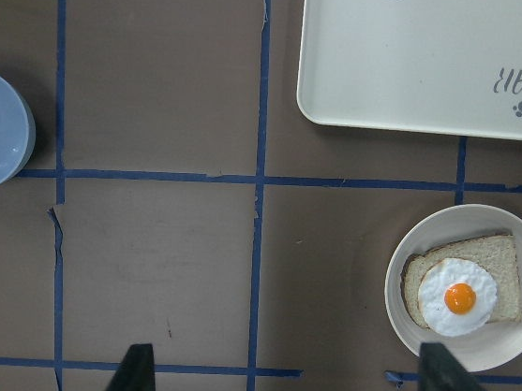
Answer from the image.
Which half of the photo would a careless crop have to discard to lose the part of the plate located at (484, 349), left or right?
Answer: right
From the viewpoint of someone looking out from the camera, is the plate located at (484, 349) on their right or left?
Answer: right
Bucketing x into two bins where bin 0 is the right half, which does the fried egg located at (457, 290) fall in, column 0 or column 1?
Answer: column 0
